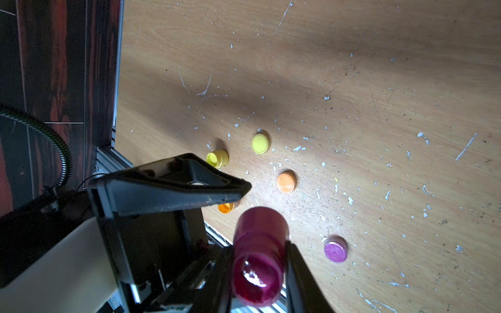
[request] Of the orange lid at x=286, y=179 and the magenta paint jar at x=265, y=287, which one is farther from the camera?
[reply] the orange lid
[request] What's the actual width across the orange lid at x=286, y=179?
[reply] 3.2 centimeters
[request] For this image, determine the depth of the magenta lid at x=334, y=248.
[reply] 26.4 centimeters
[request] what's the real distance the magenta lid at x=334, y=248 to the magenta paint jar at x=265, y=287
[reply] 23.3 centimeters
